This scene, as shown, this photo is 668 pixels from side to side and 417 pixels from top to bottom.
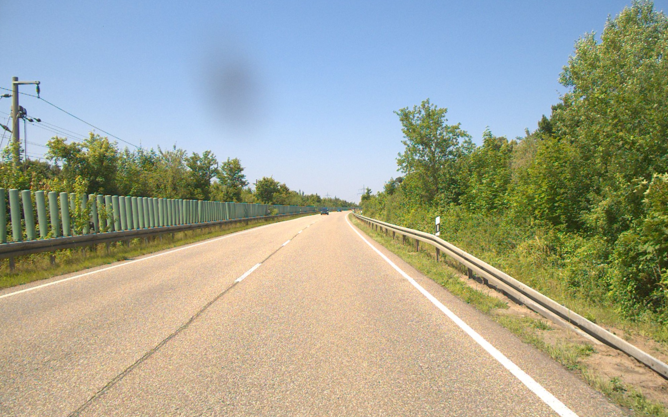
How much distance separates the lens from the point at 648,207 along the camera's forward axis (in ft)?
37.7

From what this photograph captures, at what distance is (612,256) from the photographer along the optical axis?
13790mm

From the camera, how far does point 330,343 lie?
6631mm

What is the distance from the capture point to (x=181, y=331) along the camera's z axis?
7331 millimetres

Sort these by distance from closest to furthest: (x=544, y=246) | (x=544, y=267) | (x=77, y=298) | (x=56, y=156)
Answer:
1. (x=77, y=298)
2. (x=544, y=267)
3. (x=544, y=246)
4. (x=56, y=156)

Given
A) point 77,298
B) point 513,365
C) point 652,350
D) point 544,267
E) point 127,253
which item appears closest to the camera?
point 513,365

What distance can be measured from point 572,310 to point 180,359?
19.1 ft

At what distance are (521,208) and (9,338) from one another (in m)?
15.4

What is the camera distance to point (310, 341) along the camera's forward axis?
6709 millimetres

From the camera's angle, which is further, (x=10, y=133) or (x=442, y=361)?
(x=10, y=133)

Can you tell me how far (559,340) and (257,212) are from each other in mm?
51397

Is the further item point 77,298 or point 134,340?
point 77,298

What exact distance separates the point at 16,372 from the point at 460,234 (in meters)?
21.1

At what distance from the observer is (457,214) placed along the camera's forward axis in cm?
2710

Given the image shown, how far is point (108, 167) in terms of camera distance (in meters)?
25.7

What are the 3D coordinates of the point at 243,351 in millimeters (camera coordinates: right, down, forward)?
(-983, 1474, 6245)

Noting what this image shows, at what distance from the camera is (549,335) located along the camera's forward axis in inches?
284

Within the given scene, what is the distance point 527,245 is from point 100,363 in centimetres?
1359

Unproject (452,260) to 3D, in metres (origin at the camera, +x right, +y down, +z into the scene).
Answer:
(3.63, 1.51, 17.68)

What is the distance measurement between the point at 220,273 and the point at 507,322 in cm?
774

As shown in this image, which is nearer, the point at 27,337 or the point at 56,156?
the point at 27,337

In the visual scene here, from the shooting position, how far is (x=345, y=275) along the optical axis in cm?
1357

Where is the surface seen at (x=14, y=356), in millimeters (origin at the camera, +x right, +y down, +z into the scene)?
(-3292, 1461, 5959)
